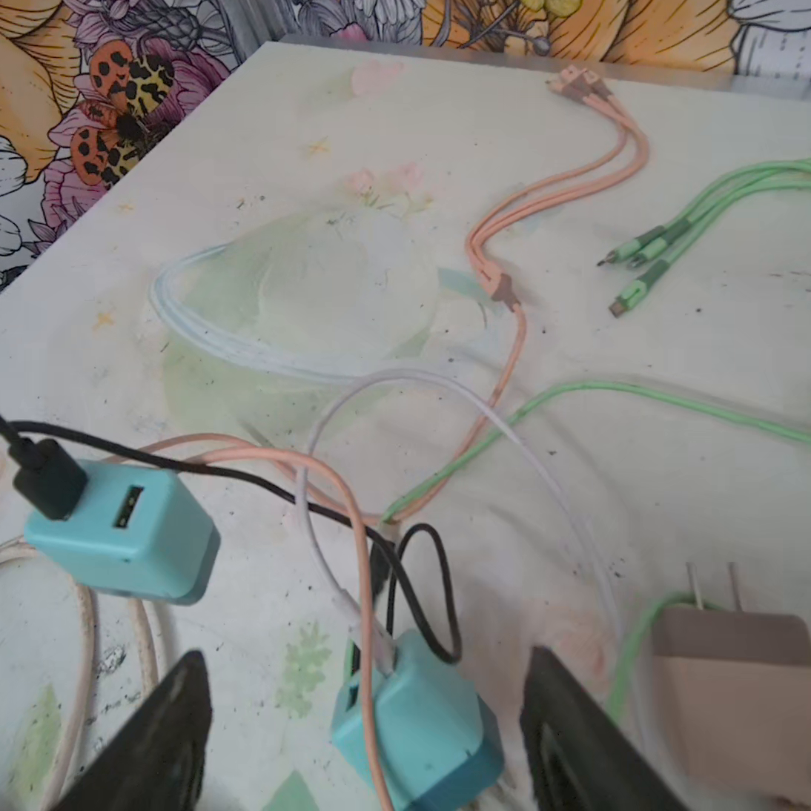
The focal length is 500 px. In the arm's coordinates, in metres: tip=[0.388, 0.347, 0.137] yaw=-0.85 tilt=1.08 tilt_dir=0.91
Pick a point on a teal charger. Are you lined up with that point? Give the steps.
Teal charger: pixel (137, 537)
Going straight down, the gripper lands at: (443, 703)
Gap right in the picture ≈ -0.062 m
Gap up in the picture ≈ 0.032 m
Picture right, in the arm's axes = (cos(yaw), sin(yaw)) = (cos(-0.85), sin(-0.85)) = (0.660, -0.751)
Picture up, in the arm's axes = (-sin(yaw), cos(yaw)) = (0.751, 0.660)
Move = gap right * picture right + gap up * picture up = -0.062 * (0.660, -0.751) + 0.032 * (0.751, 0.660) = (-0.017, 0.068) m
Target = tip + move = (0.388, 0.347) + (-0.017, 0.068) = (0.371, 0.415) m
Distance to move = sqrt((-0.017)^2 + 0.068^2) = 0.070 m
Lined up (within 0.02 m)? 0.070 >= 0.02, so no
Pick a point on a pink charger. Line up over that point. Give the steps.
Pink charger: pixel (737, 683)
Going straight down, the gripper lands at: (443, 703)
Gap right in the picture ≈ 0.088 m
Gap up in the picture ≈ 0.004 m
Picture right, in the arm's axes = (cos(yaw), sin(yaw)) = (cos(-0.85), sin(-0.85)) = (0.660, -0.751)
Picture up, in the arm's axes = (-sin(yaw), cos(yaw)) = (0.751, 0.660)
Move = gap right * picture right + gap up * picture up = 0.088 * (0.660, -0.751) + 0.004 * (0.751, 0.660) = (0.061, -0.063) m
Target = tip + move = (0.388, 0.347) + (0.061, -0.063) = (0.449, 0.284) m
Distance to move = sqrt(0.061^2 + (-0.063)^2) = 0.088 m
Lined up to begin with (within 0.02 m)? 0.088 >= 0.02, so no
